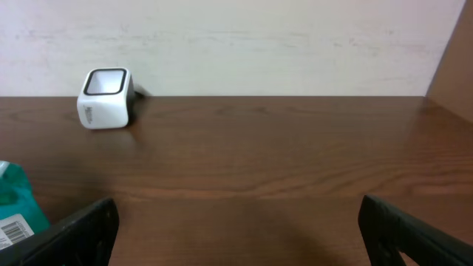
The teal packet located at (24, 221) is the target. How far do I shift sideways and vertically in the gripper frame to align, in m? 0.164 to the left and 0.069 down
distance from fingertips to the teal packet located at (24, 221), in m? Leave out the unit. 0.189
